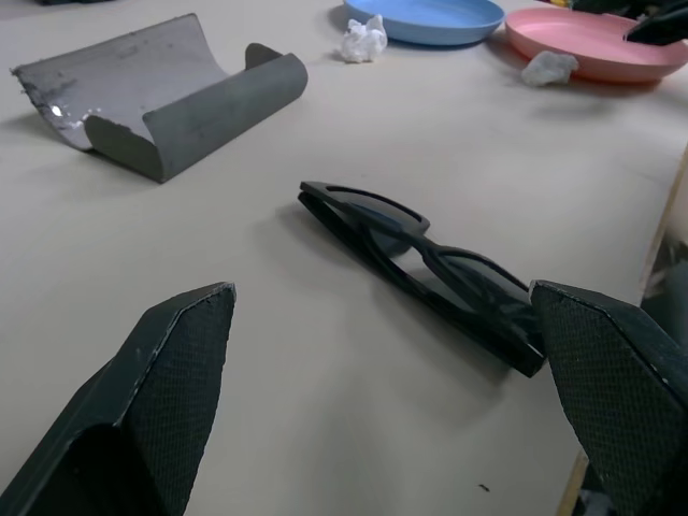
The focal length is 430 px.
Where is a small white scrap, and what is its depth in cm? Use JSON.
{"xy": [363, 43], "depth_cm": 40.0}
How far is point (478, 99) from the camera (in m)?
0.36
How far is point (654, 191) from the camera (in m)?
0.28
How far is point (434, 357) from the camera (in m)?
0.17
